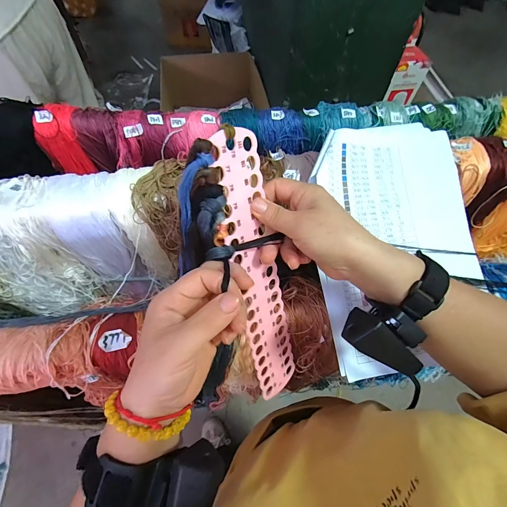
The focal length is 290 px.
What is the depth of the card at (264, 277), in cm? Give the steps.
Opposite edges: (231, 127), (276, 396)
Physical span: about 27.6 cm
Span in pixels = sqrt((276 - 231)^2 + (396 - 127)^2) = 273 px
Depth = focal length * physical span / span in pixels = 290 * 27.6 / 273 = 29.3 cm
